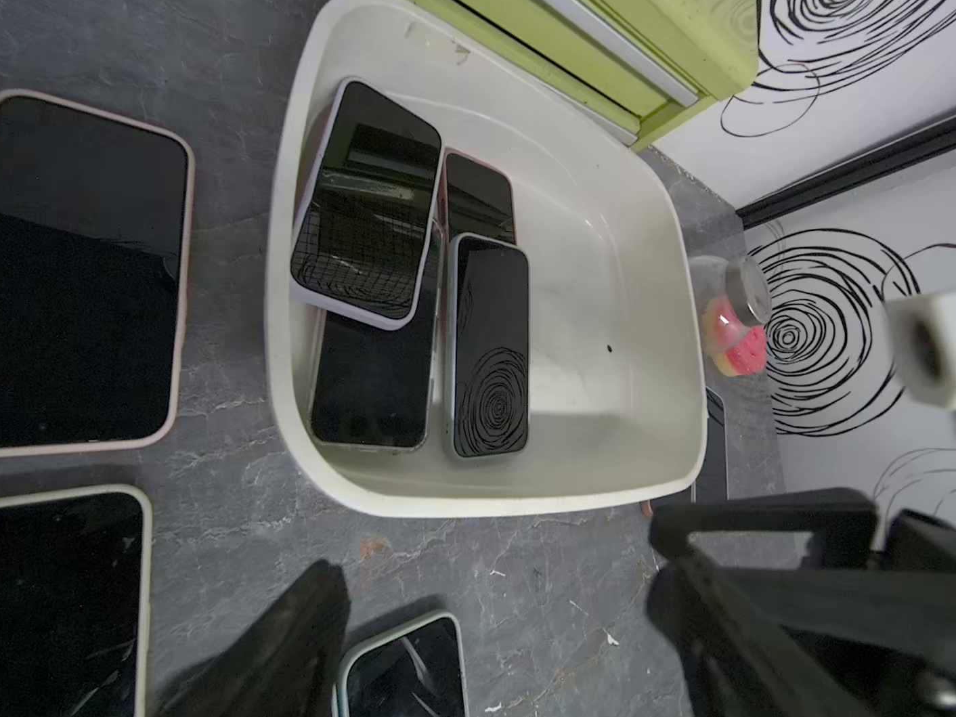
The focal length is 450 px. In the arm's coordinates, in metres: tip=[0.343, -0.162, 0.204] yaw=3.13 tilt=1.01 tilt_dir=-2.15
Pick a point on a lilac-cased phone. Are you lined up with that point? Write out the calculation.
Lilac-cased phone: pixel (364, 205)
Going straight down, the gripper lands at: (262, 523)
Gap right in the image ≈ 0.022 m
Gap up in the image ≈ 0.169 m
Image right, in the arm's axes = (cos(yaw), sin(yaw)) = (cos(3.13), sin(3.13)) = (-1.000, 0.012)
Image up, in the arm's axes = (-sin(yaw), cos(yaw)) = (-0.012, -1.000)
Move = gap right × image right + gap up × image up = 0.022 × (-1.000, 0.012) + 0.169 × (-0.012, -1.000) = (-0.024, -0.169) m
Target = tip + move = (0.343, -0.162) + (-0.024, -0.169) = (0.319, -0.331) m
Length of the move = √((-0.024)² + (-0.169)²) = 0.171 m
Lined up (within 0.02 m)? 0.171 ≥ 0.02, so no
